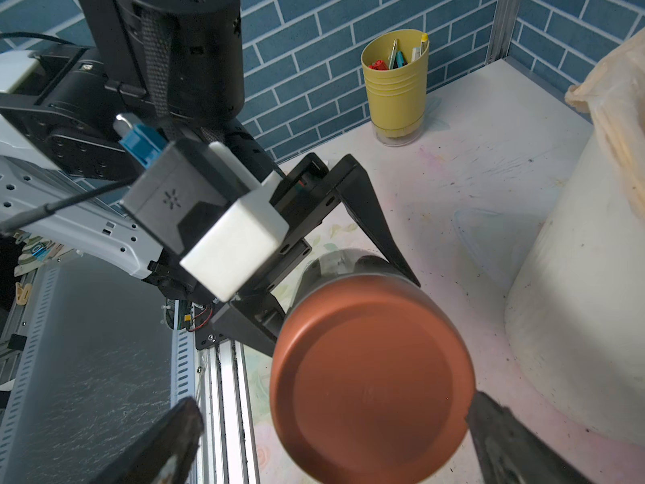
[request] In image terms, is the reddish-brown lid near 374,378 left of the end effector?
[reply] No
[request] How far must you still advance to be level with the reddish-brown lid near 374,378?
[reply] Approximately 8 mm
